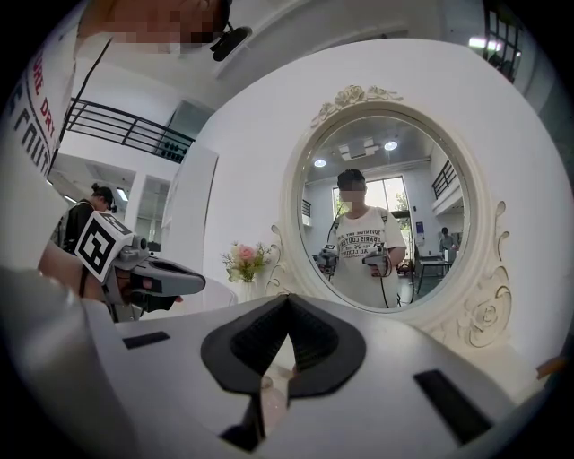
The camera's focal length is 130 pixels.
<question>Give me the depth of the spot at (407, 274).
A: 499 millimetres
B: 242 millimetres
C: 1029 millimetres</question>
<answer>B</answer>
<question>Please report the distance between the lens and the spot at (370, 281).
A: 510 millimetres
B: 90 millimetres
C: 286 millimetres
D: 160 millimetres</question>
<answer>C</answer>
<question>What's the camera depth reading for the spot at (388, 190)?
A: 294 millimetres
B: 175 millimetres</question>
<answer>A</answer>
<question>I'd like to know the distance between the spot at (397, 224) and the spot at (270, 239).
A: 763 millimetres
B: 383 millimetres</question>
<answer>B</answer>
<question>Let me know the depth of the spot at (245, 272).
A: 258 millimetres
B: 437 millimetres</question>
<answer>B</answer>
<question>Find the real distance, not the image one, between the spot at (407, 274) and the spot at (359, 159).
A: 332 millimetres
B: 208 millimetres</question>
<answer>A</answer>
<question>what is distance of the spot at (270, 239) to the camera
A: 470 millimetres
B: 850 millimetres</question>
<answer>A</answer>
